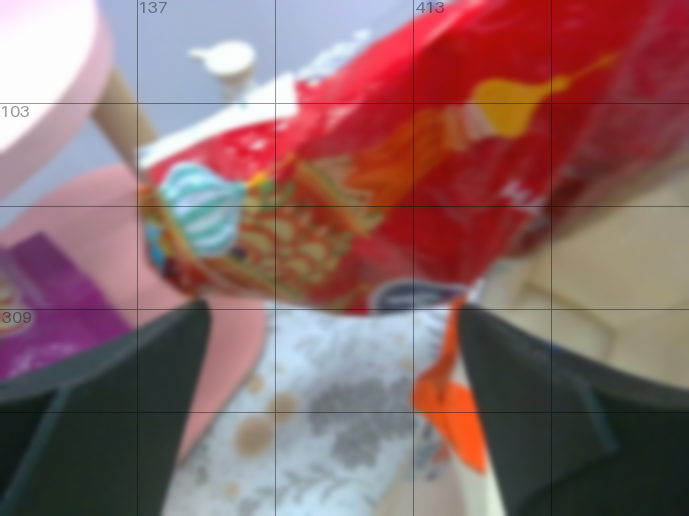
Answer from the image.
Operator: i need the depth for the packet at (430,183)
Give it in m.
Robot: 0.113 m.
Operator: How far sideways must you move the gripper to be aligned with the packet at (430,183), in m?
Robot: 0.027 m to the right.
